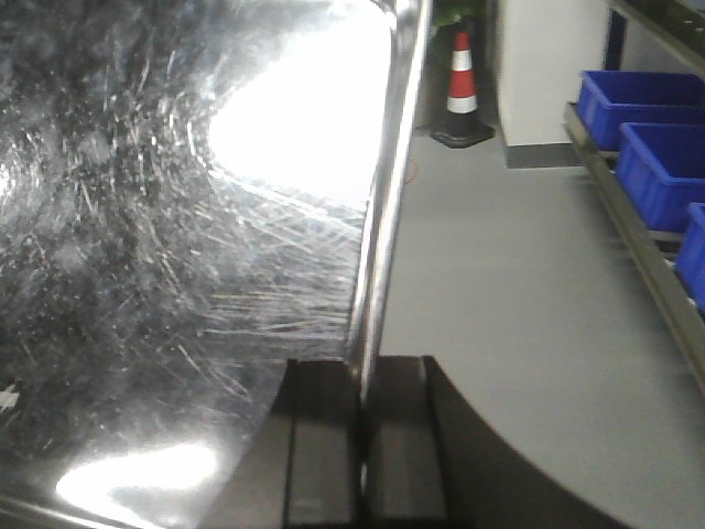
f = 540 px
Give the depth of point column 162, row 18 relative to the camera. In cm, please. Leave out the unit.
17.4
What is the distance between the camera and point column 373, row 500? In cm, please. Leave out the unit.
8.1
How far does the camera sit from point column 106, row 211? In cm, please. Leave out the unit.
18.6
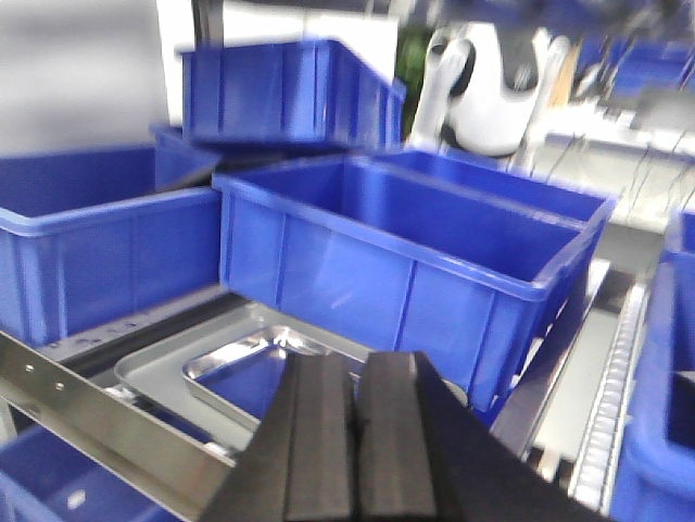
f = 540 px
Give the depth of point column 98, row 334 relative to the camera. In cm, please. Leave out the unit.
66.8
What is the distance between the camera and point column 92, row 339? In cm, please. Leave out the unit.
65.6
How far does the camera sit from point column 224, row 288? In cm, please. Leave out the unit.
82.5
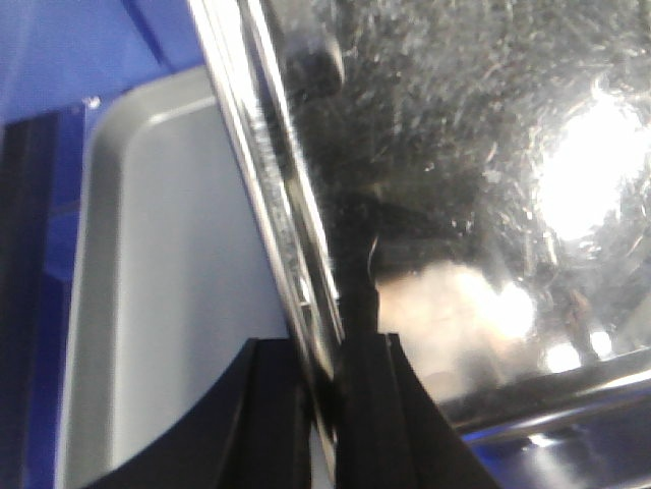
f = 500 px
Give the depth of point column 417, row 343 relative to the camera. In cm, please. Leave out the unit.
13.3
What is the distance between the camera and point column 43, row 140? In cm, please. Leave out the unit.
25.8
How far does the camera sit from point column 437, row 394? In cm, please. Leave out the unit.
13.5
